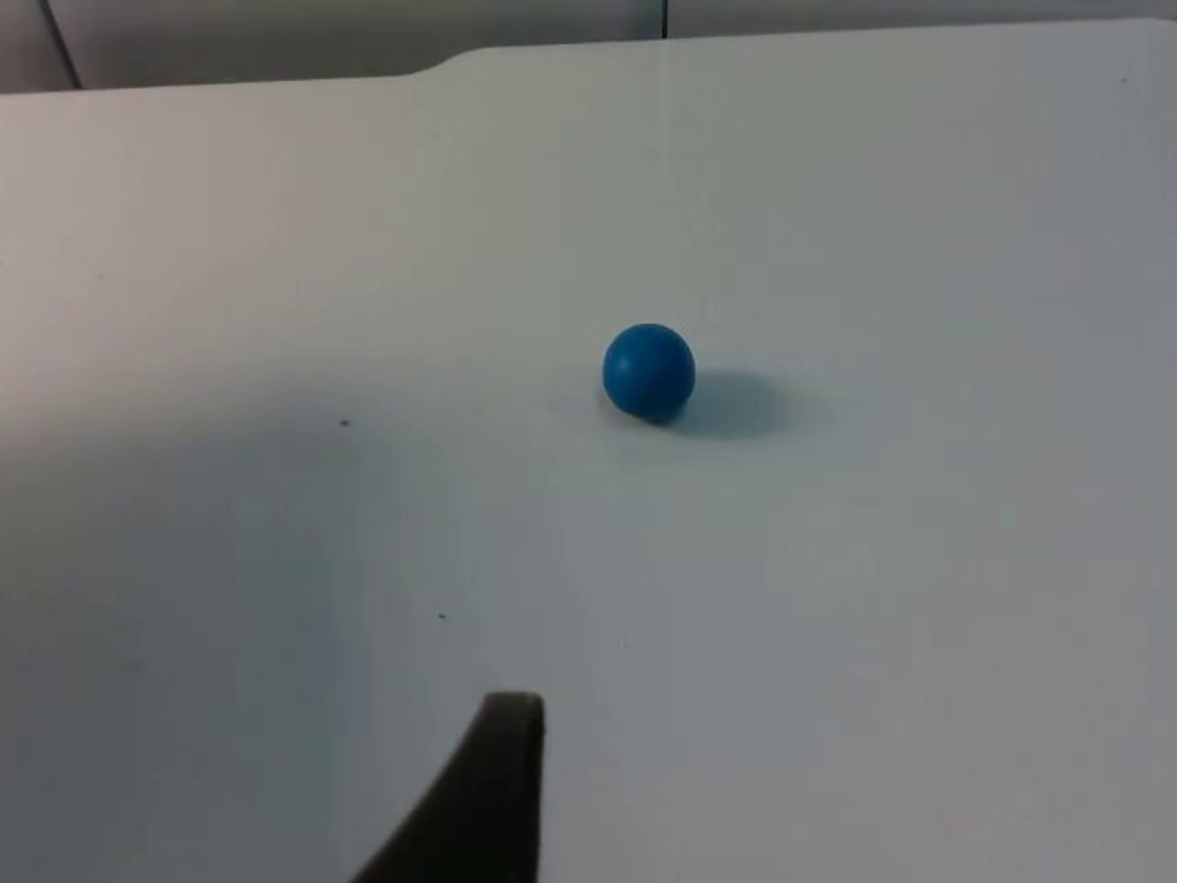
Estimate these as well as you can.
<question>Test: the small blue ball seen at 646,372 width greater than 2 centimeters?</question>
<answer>yes</answer>
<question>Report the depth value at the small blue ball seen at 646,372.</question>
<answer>Depth: 48.8 centimeters.</answer>
